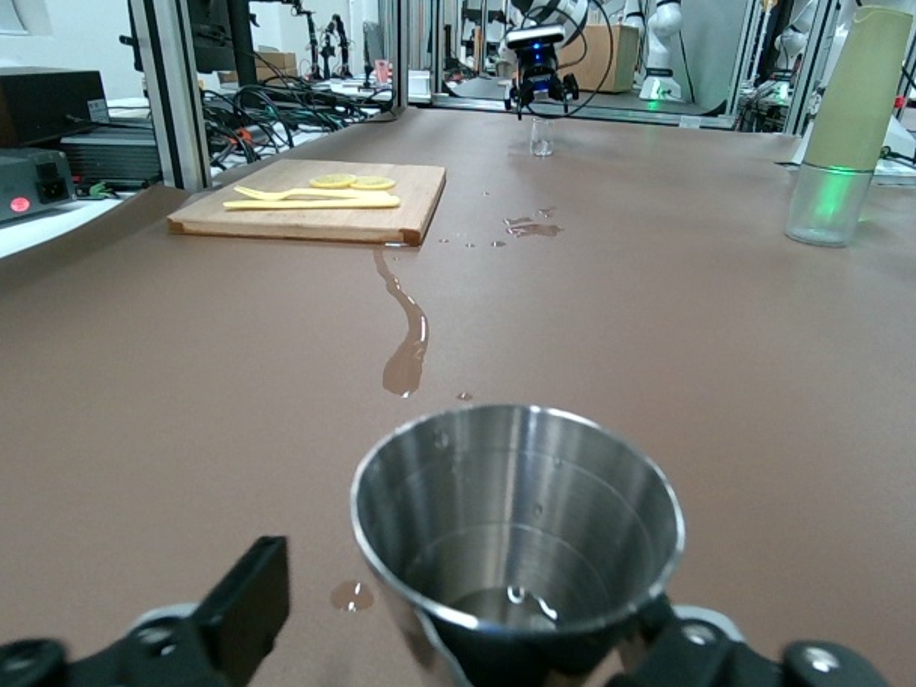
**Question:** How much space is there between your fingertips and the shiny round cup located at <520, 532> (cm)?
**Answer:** 2.2

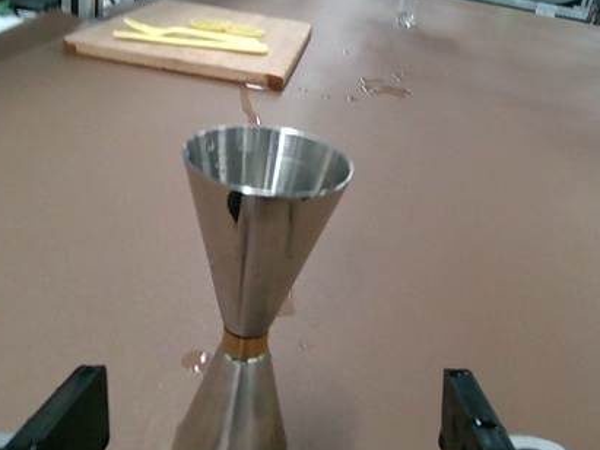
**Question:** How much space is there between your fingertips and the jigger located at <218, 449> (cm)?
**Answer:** 4.8

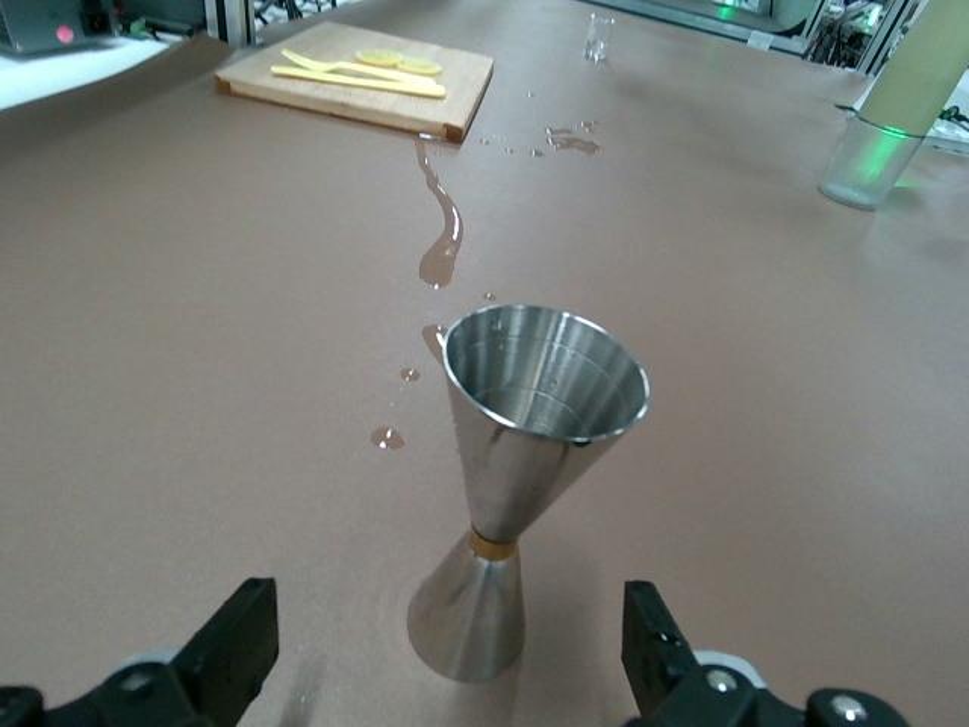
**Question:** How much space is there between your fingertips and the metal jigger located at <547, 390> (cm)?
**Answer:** 6.3

